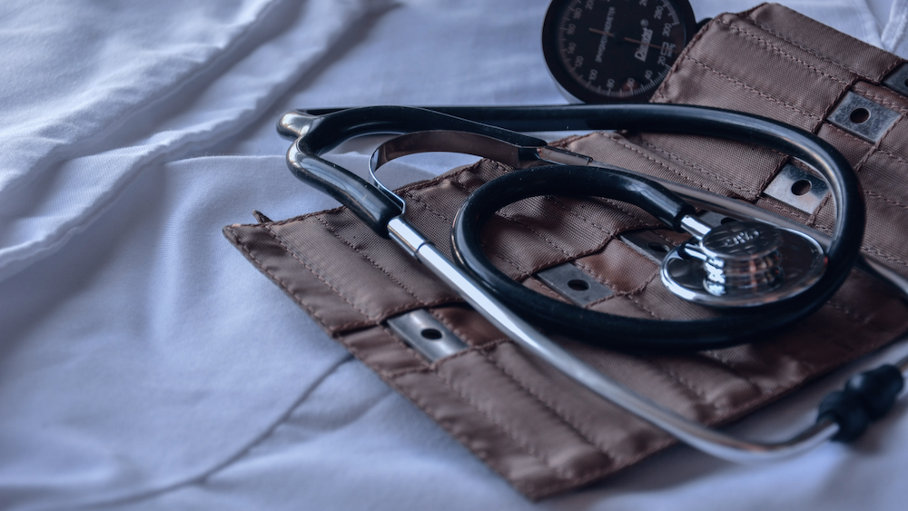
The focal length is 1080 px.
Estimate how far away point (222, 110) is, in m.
0.44
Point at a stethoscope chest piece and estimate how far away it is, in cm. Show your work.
Location: (744, 265)
Opposite edges: (660, 272), (824, 258)
Apparent size = √((824 − 660)² + (272 − 258)²) = 165 px
Physical size ≈ 4.6 cm
Depth = focal length × physical size / apparent size = 1080 × 4.6 / 165 = 30.1 cm
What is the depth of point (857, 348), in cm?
30.1
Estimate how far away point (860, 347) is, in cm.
30.2
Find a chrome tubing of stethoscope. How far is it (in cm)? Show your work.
Location: (591, 376)
Opposite edges: (388, 230), (791, 456)
Apparent size = √((791 − 388)² + (456 − 230)²) = 462 px
Physical size ≈ 12.0 cm
Depth = focal length × physical size / apparent size = 1080 × 12.0 / 462 = 28.1 cm
